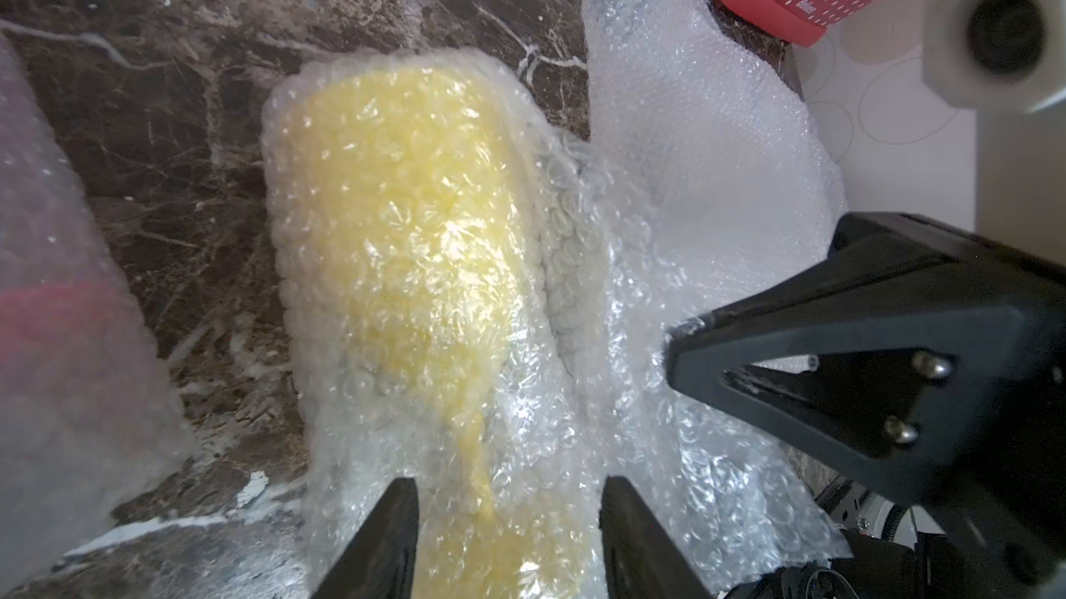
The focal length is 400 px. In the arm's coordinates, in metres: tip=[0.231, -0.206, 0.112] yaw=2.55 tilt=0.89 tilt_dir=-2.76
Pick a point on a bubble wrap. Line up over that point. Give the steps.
Bubble wrap: pixel (68, 428)
Going straight down, the gripper lands at: (378, 442)
Error right in the image ≈ -0.087 m
Error up in the image ≈ 0.018 m
Image right, in the arm's axes = (cos(yaw), sin(yaw)) = (cos(2.55), sin(2.55)) = (-0.830, 0.558)
Image up, in the arm's axes = (-sin(yaw), cos(yaw)) = (-0.558, -0.830)
Move = error right * image right + error up * image up = -0.087 * (-0.830, 0.558) + 0.018 * (-0.558, -0.830) = (0.062, -0.063) m
New position = tip + move = (0.231, -0.206) + (0.062, -0.063) = (0.293, -0.269) m
Distance to move = sqrt(0.062^2 + (-0.063)^2) = 0.088 m
Lined up before the move (within 0.02 m)? 0.088 >= 0.02, so no
